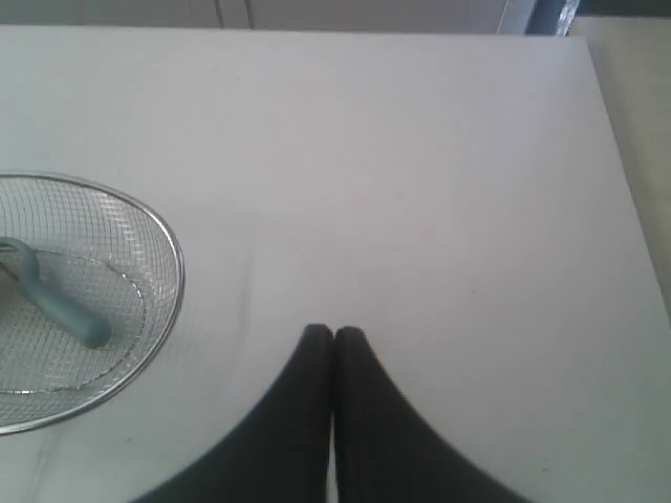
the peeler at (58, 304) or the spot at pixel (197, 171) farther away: spot at pixel (197, 171)
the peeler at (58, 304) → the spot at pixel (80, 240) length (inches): 2.6
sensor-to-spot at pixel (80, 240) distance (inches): 19.1
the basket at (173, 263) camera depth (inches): 17.3
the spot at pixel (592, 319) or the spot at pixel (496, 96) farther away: spot at pixel (496, 96)
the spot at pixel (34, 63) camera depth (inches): 24.8
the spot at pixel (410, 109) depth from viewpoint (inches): 22.4
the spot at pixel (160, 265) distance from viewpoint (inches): 18.7
